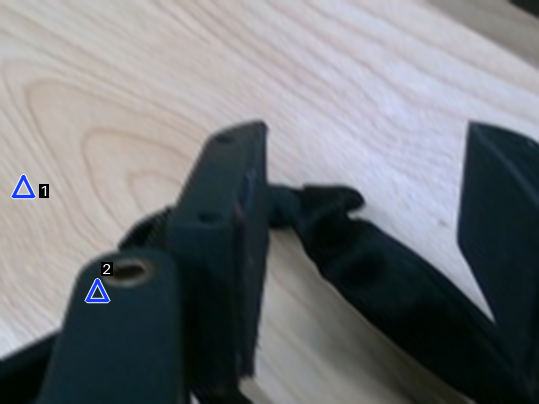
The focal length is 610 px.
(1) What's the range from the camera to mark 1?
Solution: 17.2 centimetres.
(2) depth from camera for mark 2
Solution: 7.0 centimetres.
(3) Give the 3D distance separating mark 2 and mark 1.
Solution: 11.4 centimetres.
